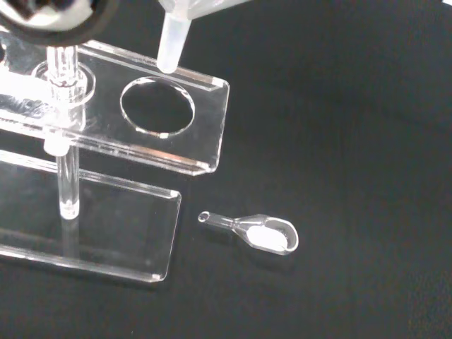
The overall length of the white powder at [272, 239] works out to four centimetres.
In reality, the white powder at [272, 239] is two centimetres wide.
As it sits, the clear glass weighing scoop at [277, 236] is two centimetres tall.
